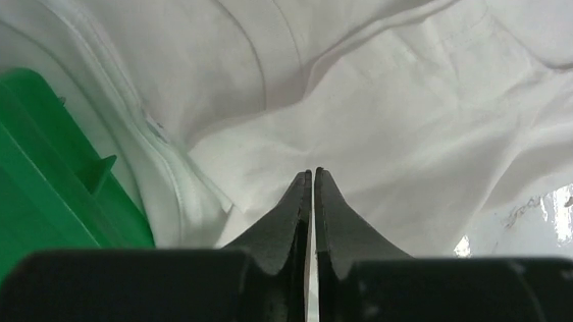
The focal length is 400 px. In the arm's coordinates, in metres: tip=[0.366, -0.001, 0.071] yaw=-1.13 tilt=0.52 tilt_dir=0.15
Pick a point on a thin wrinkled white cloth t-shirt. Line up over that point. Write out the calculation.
Thin wrinkled white cloth t-shirt: pixel (423, 41)
Spot straight below the gripper: (294, 123)
Error right in the image ~ 0.066 m
Error up in the image ~ 0.040 m
Image right, in the arm's axes = (cos(yaw), sin(yaw)) = (cos(-1.13), sin(-1.13)) = (0.427, -0.904)
Image up, in the arm's axes = (-sin(yaw), cos(yaw)) = (0.904, 0.427)
Move = error right * image right + error up * image up = 0.066 * (0.427, -0.904) + 0.040 * (0.904, 0.427) = (0.064, -0.043) m
New position = tip + move = (0.366, -0.001) + (0.064, -0.043) = (0.430, -0.044) m
Length of the move = sqrt(0.064**2 + (-0.043)**2) = 0.077 m
Lined up before moving (within 0.02 m)? 0.077 >= 0.02, so no
